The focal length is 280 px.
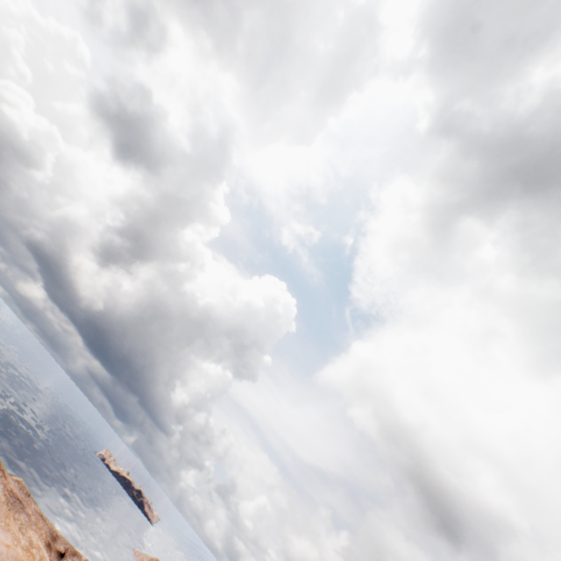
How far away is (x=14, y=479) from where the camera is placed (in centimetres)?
3158

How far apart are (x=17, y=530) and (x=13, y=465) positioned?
5218cm

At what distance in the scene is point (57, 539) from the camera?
114 feet

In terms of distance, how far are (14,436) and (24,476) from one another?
16.1m

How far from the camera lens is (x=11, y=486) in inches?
1118

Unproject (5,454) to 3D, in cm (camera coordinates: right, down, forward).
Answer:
(-6004, 3801, 6128)

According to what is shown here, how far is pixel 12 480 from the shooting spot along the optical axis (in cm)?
3027

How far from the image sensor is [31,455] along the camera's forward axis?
240 ft

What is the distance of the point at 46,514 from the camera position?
58688 millimetres

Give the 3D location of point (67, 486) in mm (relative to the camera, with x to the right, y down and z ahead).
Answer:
(-60199, 58461, 79438)

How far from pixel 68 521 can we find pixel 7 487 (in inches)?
2253

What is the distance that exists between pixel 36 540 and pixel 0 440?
54.7 meters

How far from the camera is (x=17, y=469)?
6144 cm

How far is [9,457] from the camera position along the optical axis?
61875mm

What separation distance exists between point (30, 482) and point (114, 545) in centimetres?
3545

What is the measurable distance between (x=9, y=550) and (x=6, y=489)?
6.13 meters

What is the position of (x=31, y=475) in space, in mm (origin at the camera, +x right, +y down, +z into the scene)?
(-57622, 45065, 64812)

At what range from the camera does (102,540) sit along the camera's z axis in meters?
74.8
